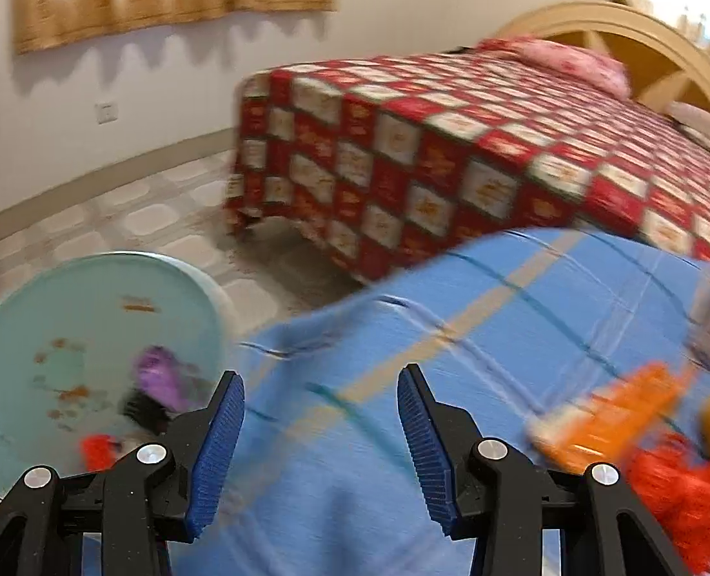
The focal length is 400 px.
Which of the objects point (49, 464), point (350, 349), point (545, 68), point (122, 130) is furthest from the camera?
point (545, 68)

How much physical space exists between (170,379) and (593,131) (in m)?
0.992

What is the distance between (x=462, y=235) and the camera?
26.86 inches

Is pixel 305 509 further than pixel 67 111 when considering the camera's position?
No

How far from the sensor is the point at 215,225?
1.327 meters

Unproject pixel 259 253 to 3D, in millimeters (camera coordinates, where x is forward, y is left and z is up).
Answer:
(1226, 299, 109)

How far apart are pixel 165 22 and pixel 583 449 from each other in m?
1.693

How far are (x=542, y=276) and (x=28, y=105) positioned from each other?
164.9cm

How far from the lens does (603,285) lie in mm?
292

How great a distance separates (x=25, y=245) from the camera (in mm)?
1129

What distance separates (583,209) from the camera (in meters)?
0.501

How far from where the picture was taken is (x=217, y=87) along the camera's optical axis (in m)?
1.597

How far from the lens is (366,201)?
811 millimetres

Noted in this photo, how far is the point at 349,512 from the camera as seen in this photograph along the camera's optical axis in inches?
5.79

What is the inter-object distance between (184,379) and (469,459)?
1.056 ft

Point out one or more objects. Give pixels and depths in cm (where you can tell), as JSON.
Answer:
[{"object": "red crumpled bag", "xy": [690, 492]}, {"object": "blue-checked table", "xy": [386, 435], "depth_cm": 17.8}, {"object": "orange packet", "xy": [606, 415], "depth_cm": 18.7}]

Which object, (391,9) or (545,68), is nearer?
(545,68)

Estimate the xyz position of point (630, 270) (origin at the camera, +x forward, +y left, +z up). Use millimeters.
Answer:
(312, -263, 15)
